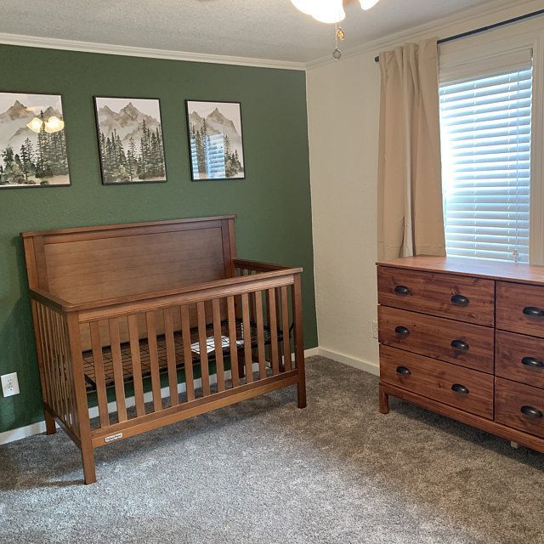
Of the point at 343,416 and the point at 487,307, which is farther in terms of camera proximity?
the point at 343,416

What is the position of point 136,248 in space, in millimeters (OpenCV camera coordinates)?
(-826, -142, 3348)

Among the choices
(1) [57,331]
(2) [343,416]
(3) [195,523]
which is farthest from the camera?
(2) [343,416]

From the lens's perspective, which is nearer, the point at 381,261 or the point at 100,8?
the point at 100,8

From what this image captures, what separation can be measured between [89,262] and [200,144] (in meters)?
1.05

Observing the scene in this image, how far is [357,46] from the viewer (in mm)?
3496

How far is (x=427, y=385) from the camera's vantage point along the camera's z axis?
9.31 feet

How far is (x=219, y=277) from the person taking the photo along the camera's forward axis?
3.68m

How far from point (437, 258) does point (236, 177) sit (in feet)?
4.84

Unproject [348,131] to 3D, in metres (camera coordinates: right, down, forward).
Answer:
(0.52, -0.95, 3.72)

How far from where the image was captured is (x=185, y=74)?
3.47m

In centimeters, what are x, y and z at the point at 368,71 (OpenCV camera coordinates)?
(62, -128, 352)

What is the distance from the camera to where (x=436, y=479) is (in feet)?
7.93

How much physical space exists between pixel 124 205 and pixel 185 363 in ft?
3.62

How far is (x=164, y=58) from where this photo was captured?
337cm

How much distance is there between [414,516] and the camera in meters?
2.16

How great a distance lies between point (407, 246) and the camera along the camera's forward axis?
3.20 m

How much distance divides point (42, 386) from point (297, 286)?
1556 millimetres

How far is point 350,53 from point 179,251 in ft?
5.57

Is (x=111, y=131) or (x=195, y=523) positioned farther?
(x=111, y=131)

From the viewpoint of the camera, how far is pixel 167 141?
136 inches

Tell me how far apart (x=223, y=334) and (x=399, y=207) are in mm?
1330

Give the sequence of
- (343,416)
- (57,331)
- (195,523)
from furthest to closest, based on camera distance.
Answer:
(343,416) → (57,331) → (195,523)
